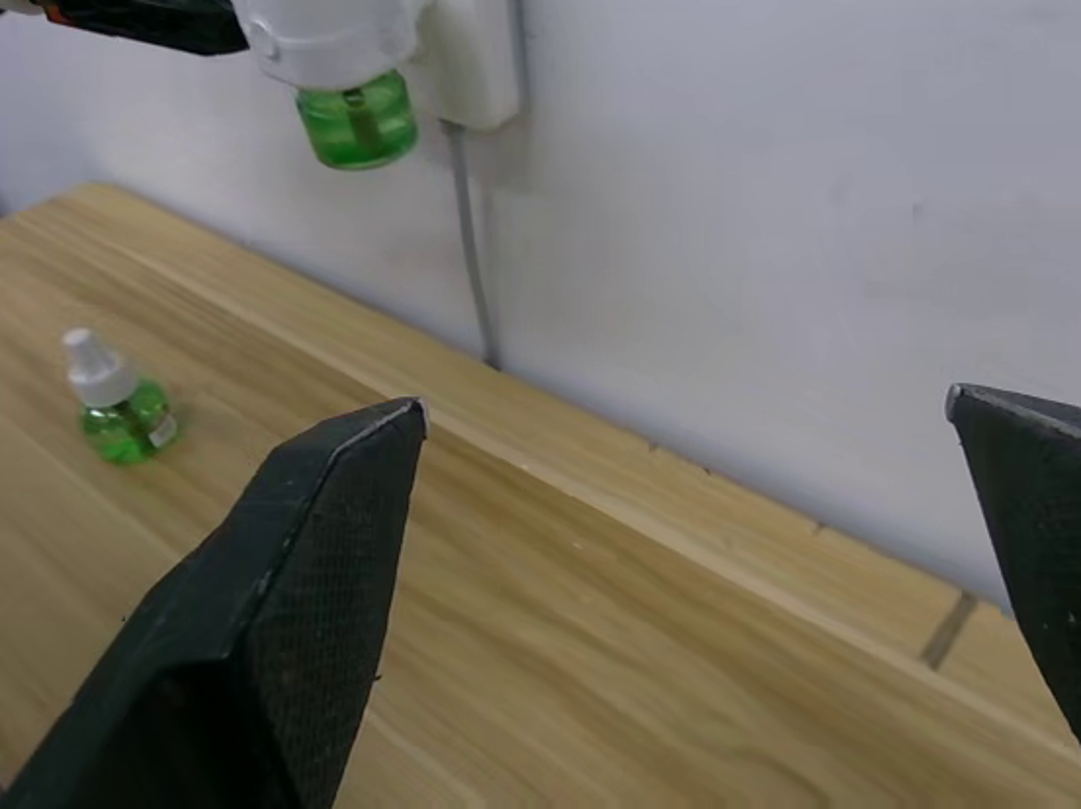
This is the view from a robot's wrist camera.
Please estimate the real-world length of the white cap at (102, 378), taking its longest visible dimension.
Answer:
4.7 cm
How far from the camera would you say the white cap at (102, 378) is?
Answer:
40.3 cm
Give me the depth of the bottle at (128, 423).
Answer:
41.8 cm
